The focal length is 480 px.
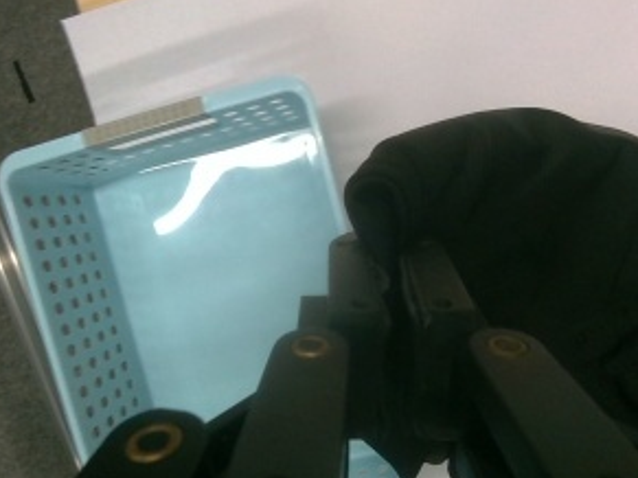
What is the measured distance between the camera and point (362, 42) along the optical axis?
34.9cm

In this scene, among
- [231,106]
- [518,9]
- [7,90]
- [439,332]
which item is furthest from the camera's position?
[7,90]

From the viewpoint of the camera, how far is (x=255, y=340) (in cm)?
38.1

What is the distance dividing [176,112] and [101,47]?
140 millimetres

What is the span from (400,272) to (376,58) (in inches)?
11.30

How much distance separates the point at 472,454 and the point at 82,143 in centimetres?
29.9

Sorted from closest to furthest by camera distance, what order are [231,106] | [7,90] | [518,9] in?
[231,106] < [518,9] < [7,90]

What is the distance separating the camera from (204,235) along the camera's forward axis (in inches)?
14.83

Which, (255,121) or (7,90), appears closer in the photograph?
(255,121)

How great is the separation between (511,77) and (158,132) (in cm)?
24.8

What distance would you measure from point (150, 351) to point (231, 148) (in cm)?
17.8

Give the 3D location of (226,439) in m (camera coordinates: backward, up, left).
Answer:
(-0.064, -0.027, 0.012)

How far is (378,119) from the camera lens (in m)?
0.354

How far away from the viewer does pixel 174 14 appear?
363mm

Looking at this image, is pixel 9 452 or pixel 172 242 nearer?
pixel 172 242

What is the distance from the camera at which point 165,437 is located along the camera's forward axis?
0.195 feet

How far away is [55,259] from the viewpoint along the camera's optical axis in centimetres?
33.2

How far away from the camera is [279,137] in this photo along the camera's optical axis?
1.180 ft

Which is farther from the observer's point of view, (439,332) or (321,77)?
(321,77)

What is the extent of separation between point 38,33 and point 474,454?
1.255m

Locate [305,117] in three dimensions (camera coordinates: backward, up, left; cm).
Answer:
(-33.3, 8.5, 0.9)

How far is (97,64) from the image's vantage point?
0.375 m

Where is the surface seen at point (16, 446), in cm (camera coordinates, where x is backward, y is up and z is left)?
(-113.3, -48.7, 71.1)
